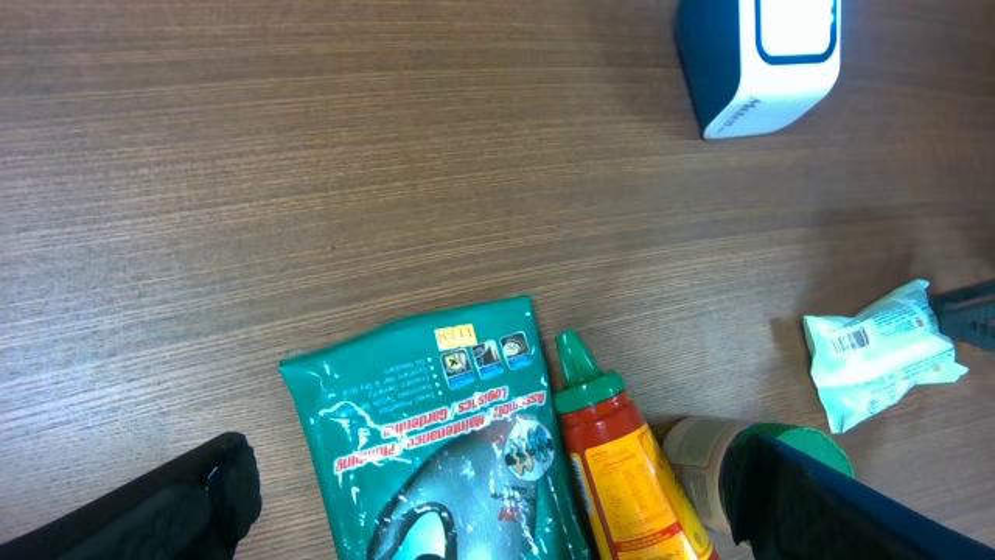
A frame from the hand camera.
1. If a vertical line swept across the image from left to right, which would it hit last: the green packet located at (423, 399) or the barcode?
The barcode.
2. To place a cup beside the green packet located at (423, 399) on the side away from the barcode, should it go right or left of the green packet located at (423, 399) in the image?
Left.
